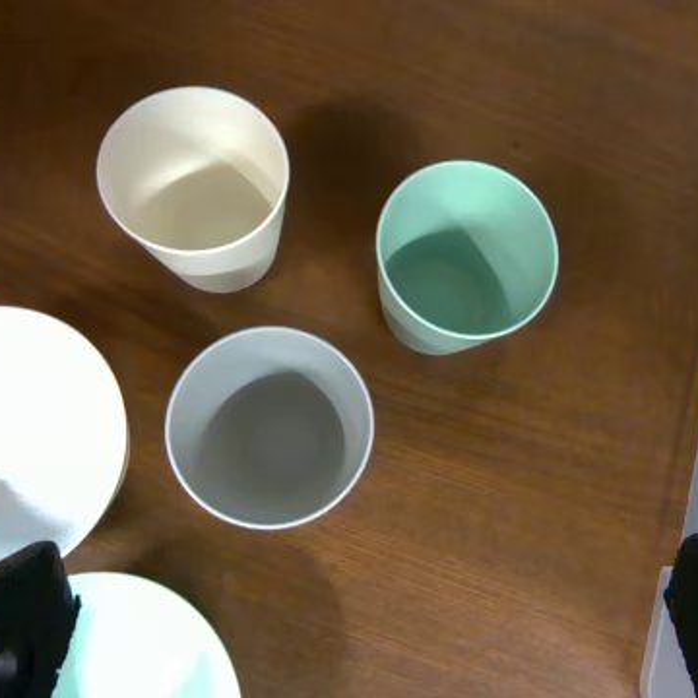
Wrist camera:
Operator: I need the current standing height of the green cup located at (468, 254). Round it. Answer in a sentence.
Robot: As it sits, the green cup located at (468, 254) is 3 in tall.
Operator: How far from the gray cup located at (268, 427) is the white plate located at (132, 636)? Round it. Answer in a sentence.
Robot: The distance separating the white plate located at (132, 636) and the gray cup located at (268, 427) is roughly 5 in.
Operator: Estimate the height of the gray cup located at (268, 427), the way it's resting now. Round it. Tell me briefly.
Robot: The gray cup located at (268, 427) stands 3 in high.
